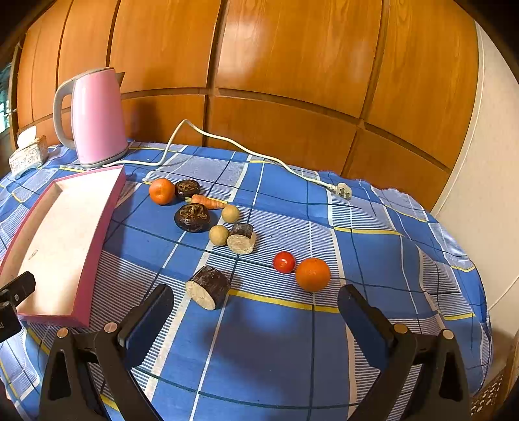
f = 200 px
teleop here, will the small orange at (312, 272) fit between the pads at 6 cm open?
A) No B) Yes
B

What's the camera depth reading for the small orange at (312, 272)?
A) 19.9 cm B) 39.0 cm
A

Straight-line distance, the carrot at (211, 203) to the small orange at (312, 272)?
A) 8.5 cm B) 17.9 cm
B

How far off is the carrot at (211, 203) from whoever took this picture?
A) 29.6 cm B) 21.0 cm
A

